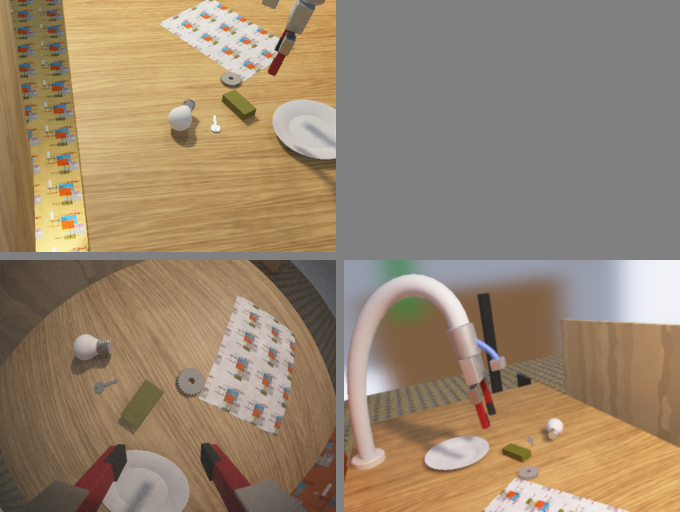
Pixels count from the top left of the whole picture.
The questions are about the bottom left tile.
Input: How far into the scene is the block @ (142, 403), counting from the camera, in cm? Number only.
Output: 23.1
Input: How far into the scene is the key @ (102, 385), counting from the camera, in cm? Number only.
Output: 25.0
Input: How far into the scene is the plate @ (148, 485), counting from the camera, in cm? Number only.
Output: 22.3
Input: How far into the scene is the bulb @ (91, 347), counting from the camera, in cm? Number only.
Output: 22.3
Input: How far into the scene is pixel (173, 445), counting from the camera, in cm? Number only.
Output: 24.1
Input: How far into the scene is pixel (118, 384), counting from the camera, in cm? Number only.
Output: 25.4
